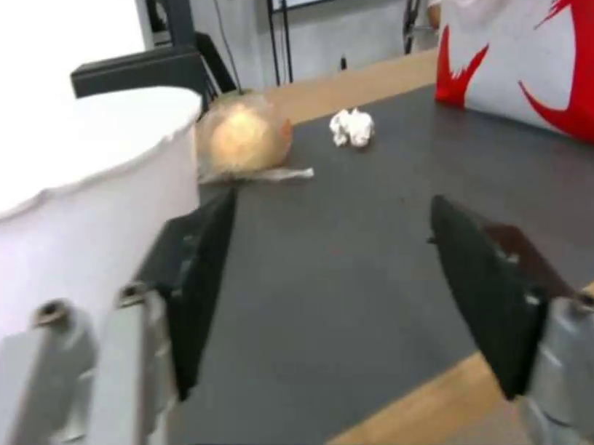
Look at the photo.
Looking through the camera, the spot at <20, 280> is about 161 mm away.
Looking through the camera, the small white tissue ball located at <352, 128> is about 419 mm away.
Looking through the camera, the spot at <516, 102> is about 396 mm away.
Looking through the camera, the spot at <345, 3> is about 2902 mm away.
